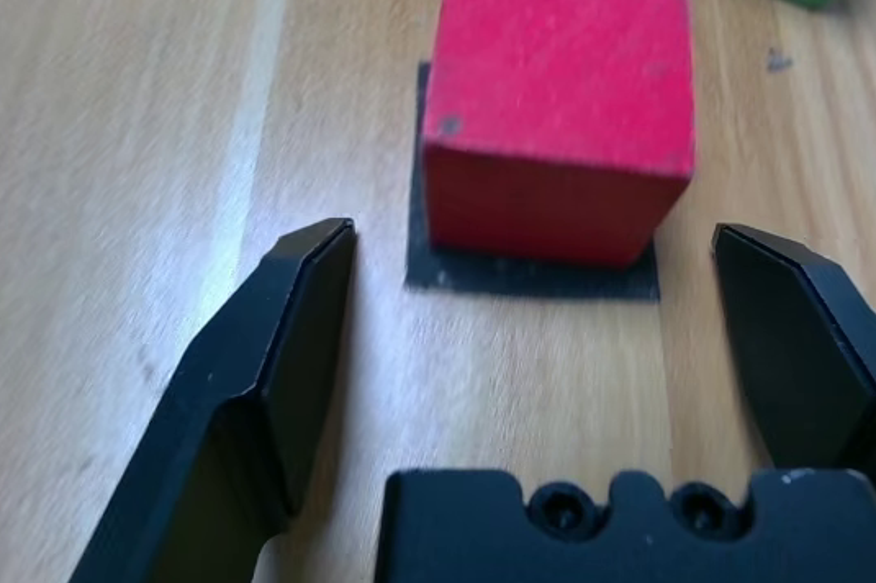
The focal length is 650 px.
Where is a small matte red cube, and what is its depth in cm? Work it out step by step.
Position in the image: (557, 131)
Opposite edges: (428, 92), (693, 125)
Span in the image = √((693 - 428)² + (125 - 92)²) = 267 px
Real span ≈ 3.9 cm
Distance from the camera = focal length × real span / span in the image = 650 × 3.9 / 267 = 9.5 cm
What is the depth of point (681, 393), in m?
0.117
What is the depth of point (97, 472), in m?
0.106
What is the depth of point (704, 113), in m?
0.143
